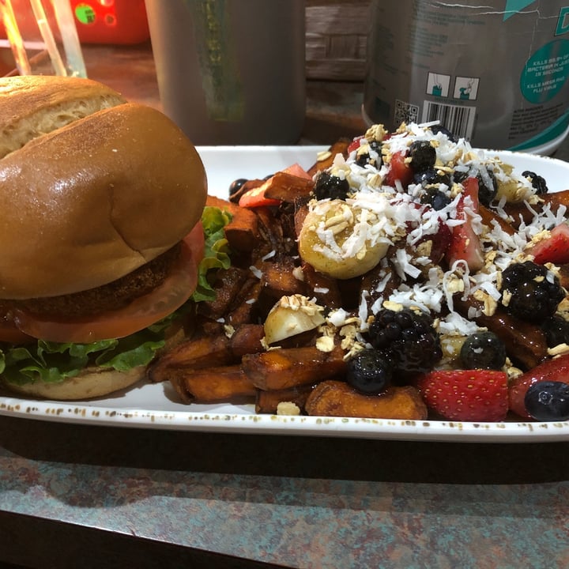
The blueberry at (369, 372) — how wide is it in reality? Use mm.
~16mm.
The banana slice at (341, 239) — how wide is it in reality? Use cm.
~3.2cm.
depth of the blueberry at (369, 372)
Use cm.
~29.5cm.
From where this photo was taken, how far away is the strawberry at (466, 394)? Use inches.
~11.5in.
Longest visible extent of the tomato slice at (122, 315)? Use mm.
~65mm.
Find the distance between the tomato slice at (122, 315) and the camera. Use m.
~0.310m.
